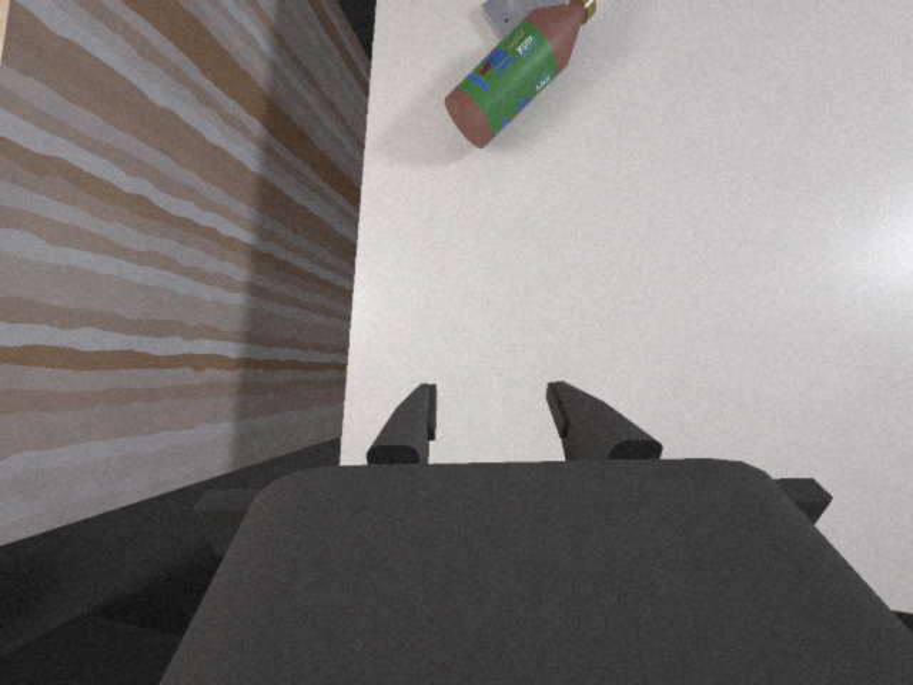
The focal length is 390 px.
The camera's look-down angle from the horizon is 77°.
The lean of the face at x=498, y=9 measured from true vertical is 90°.
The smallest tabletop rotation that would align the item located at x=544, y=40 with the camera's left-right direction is 42°.
